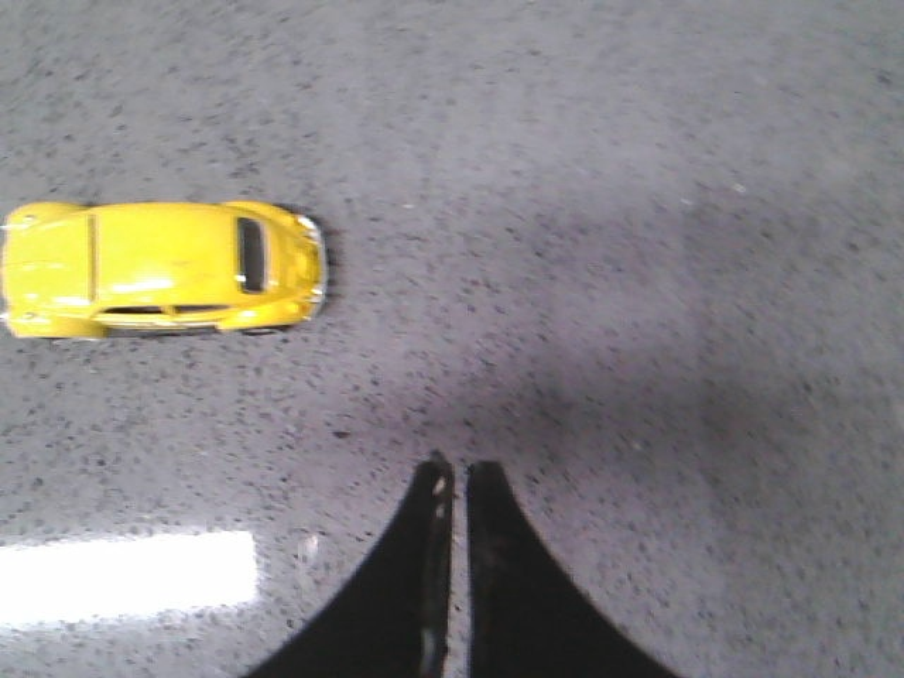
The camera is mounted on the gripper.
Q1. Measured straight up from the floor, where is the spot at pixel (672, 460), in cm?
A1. 0.0 centimetres

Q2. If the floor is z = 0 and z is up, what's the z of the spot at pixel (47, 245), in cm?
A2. 2.8 centimetres

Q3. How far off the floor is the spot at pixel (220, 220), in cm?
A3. 3.5 centimetres

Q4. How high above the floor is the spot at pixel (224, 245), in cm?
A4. 3.6 centimetres

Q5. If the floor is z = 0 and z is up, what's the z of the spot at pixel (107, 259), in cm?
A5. 3.8 centimetres

